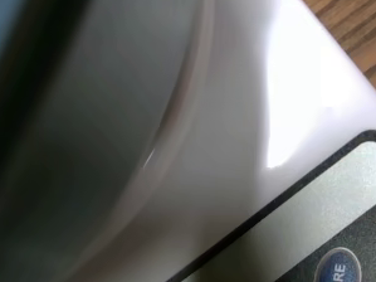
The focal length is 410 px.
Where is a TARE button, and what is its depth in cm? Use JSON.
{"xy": [337, 280], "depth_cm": 9.7}
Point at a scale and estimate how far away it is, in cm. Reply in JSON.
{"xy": [253, 130], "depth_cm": 9.6}
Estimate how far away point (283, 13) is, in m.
0.097
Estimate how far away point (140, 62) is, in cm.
9.1
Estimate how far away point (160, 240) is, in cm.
9.7
